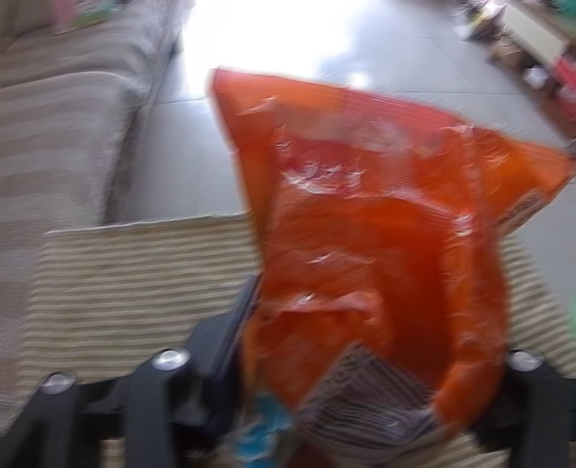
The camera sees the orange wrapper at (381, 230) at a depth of 8.6 cm.
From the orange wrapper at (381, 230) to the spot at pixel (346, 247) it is 0.9 cm.
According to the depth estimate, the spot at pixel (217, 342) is 9.2 cm from the camera.
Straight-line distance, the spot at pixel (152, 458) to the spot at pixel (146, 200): 107.0 cm.
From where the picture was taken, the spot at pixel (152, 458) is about 5.7 cm away.
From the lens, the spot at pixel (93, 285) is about 36.5 cm away.
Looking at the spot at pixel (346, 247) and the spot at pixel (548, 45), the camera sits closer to the spot at pixel (346, 247).
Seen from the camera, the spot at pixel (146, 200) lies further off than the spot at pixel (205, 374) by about 97.2 cm.
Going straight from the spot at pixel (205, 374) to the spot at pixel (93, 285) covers 33.6 cm.
